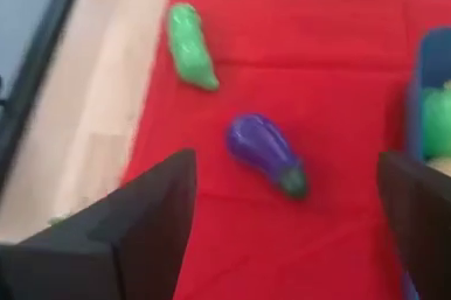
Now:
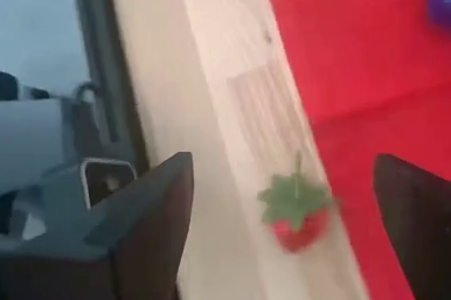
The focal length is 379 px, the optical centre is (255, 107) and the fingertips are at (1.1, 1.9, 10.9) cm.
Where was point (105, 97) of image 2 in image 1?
[8, 115]
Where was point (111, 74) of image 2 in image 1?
[21, 100]
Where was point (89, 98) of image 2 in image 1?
out of view
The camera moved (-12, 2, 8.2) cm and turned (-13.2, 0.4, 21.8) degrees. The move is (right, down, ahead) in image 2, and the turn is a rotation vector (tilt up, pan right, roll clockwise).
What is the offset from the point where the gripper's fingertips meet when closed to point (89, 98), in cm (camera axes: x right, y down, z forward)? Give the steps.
In image 1: out of view, so can't triangulate
Estimated depth ≈ 24.7 cm
Right of the camera = (x - centre x) · depth / focal length = (89 - 255) · 24.7 / 379 = -10.8 cm
Down from the camera = (y - centre y) · depth / focal length = (98 - 107) · 24.7 / 379 = -0.6 cm
Offset = (right, down, depth) - fingertips = (-10.8, -0.6, 24.7) - (1.1, 1.9, 10.9) = (-11.9, -2.5, 13.8) cm
If I closed now, would that point be between the fingertips? no
